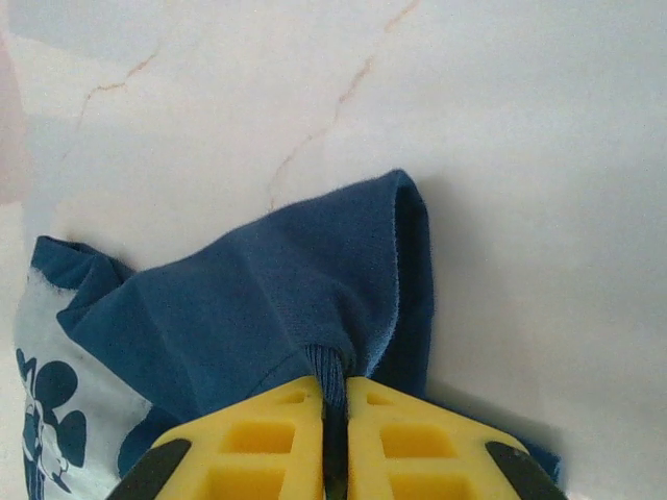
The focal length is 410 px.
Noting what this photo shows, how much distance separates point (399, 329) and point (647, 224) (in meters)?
0.071

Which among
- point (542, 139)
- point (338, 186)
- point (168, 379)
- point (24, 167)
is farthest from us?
point (24, 167)

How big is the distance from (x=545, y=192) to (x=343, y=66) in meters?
0.081

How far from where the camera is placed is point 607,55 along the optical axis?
4.04 inches

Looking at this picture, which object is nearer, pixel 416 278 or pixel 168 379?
pixel 416 278

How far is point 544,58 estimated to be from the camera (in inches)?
4.35

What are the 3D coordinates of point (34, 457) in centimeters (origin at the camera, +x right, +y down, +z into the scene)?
(-17.6, 12.3, 24.1)

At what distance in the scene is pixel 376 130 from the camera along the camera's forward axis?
0.140 m

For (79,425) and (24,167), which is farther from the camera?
(24,167)

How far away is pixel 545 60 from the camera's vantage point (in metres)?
0.110

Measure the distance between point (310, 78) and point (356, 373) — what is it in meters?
0.110

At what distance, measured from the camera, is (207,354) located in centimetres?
15.4

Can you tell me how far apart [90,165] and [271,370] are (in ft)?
0.640

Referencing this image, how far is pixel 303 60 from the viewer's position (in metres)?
0.154

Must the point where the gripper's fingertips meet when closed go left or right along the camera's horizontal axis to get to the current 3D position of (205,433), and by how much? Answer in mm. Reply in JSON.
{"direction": "left", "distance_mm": 21}

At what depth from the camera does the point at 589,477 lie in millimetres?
113

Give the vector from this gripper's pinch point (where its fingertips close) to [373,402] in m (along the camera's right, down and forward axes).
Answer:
(0.007, -0.004, -0.015)

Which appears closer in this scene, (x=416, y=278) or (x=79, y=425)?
(x=416, y=278)

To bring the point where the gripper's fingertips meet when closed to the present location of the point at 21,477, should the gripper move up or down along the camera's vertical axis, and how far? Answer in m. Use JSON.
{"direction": "down", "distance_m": 0.170}

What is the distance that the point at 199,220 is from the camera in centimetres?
19.6

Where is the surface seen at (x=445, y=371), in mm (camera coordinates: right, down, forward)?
(37, 40, 134)

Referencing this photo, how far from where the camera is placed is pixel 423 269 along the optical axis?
0.128 m

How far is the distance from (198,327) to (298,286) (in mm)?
60

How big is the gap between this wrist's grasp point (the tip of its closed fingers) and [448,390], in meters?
0.056

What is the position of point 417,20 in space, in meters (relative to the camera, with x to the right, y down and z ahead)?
(0.027, -0.073, 0.129)

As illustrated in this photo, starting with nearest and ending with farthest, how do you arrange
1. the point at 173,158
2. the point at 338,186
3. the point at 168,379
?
the point at 338,186 < the point at 168,379 < the point at 173,158
